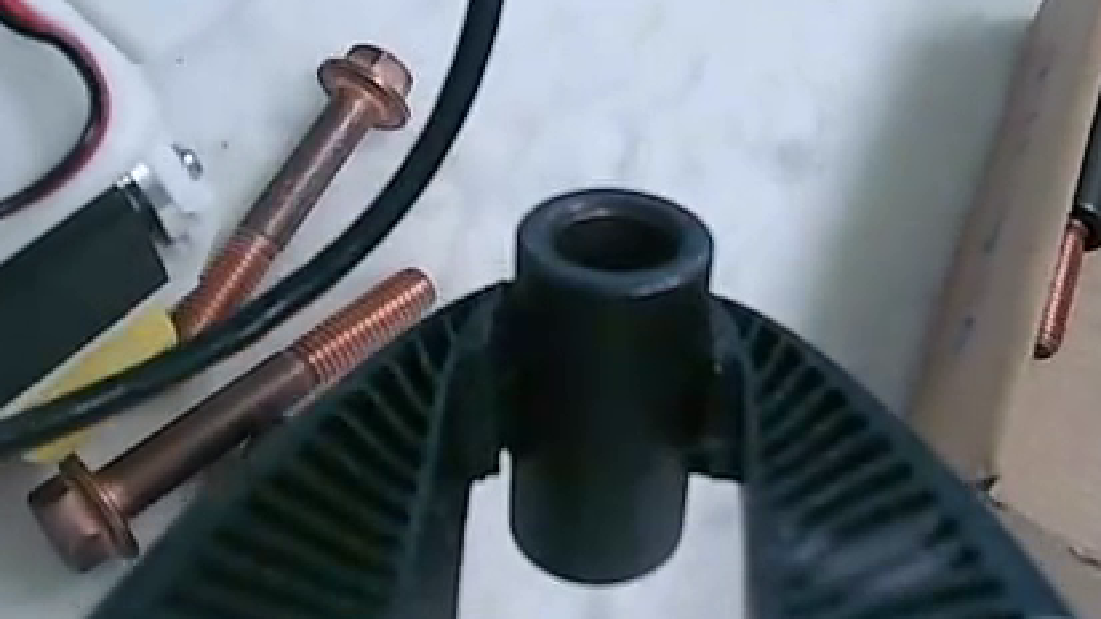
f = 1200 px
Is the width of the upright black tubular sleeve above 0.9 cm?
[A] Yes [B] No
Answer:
A
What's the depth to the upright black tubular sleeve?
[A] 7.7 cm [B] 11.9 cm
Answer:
B
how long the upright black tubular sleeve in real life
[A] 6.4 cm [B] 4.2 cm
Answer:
B
